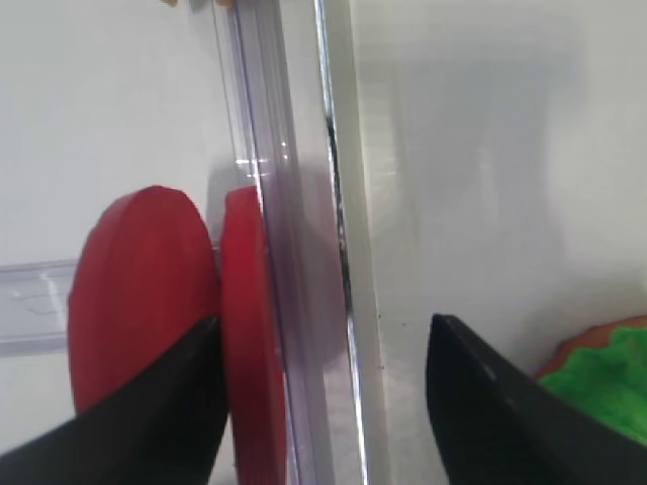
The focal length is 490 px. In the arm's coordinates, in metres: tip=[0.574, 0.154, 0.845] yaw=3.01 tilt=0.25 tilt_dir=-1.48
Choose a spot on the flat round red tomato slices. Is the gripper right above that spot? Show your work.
Flat round red tomato slices: at (153, 293)
Spot straight below the gripper: (335, 277)
Offset right in the image ≈ -0.043 m
Offset up in the image ≈ 0.010 m, after correcting for the viewing angle (in raw pixels, the point is below the landing spot)
Image right, in the arm's axes = (cos(yaw), sin(yaw)) = (cos(3.01), sin(3.01)) = (-0.991, 0.131)
Image up, in the arm's axes = (-sin(yaw), cos(yaw)) = (-0.131, -0.991)
Move = offset right * image right + offset up * image up = -0.043 * (-0.991, 0.131) + 0.010 * (-0.131, -0.991) = (0.041, -0.016) m
Goal = tip + move = (0.574, 0.154) + (0.041, -0.016) = (0.615, 0.138) m
Length of the move = sqrt(0.041^2 + (-0.016)^2) = 0.044 m
Lined up (within 0.02 m)? 0.044 >= 0.02, so no
